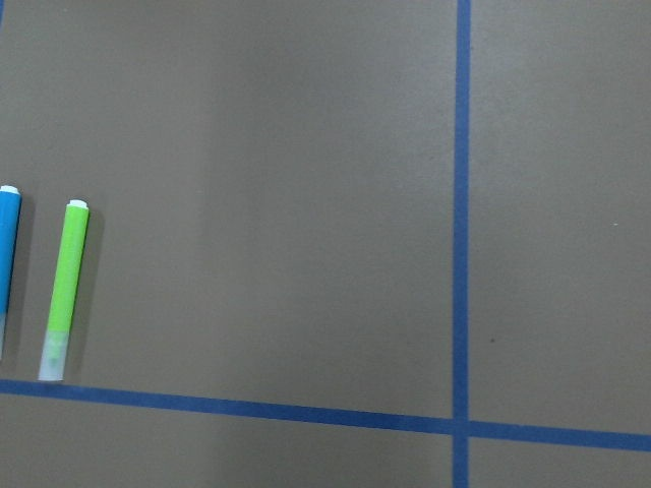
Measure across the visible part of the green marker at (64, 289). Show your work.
Real span ≈ 13.2 cm
Edges: (50, 380), (79, 200)
Apparent span = √((79 − 50)² + (380 − 200)²) = 182 px
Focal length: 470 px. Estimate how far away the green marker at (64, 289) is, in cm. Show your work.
Distance from the camera = focal length × real span / apparent span = 470 × 13.2 / 182 = 34.1 cm
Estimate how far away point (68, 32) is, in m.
0.401
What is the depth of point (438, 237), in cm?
32.9
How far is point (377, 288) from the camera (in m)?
0.328
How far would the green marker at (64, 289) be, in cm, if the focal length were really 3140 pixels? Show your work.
Distance from the camera = focal length × real span / apparent span = 3140 × 13.2 / 182 = 227.7 cm
